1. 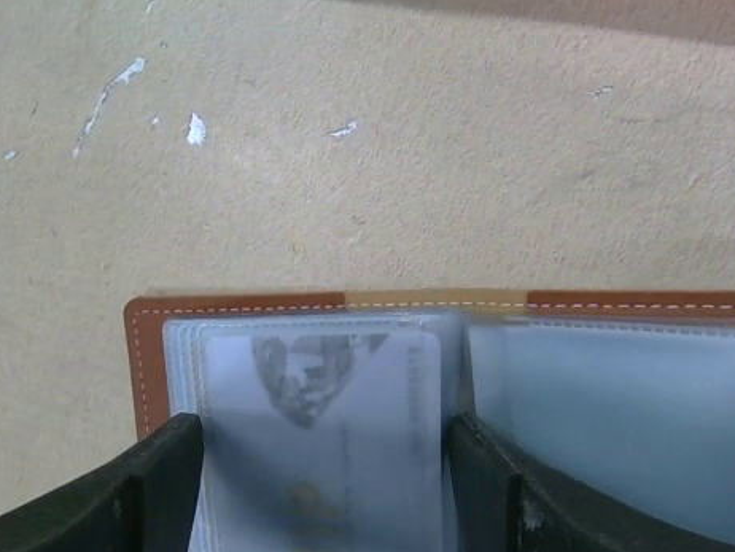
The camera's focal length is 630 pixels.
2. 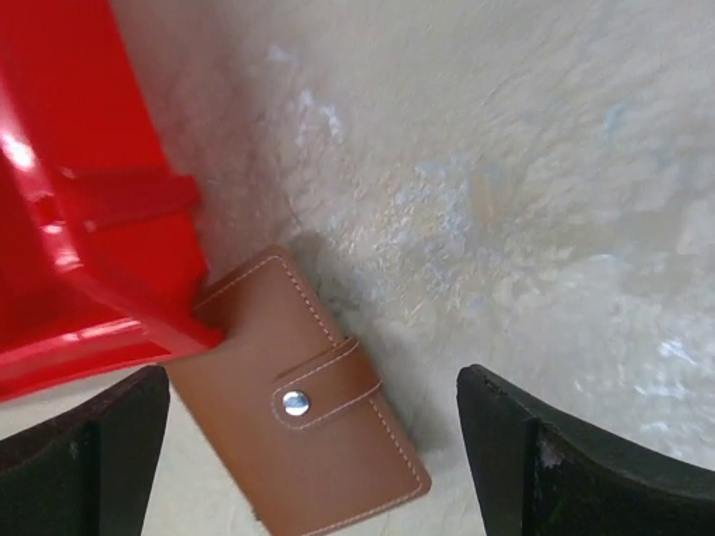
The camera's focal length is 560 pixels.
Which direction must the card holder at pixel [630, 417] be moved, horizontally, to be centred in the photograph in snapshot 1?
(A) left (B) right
(A)

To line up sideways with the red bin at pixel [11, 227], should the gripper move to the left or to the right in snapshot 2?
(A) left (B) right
(A)

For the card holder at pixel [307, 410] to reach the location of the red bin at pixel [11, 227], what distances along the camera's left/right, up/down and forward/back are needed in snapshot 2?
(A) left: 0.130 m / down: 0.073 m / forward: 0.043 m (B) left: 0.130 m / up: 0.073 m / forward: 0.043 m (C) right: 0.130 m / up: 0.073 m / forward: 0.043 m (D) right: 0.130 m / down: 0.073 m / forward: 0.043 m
(B)

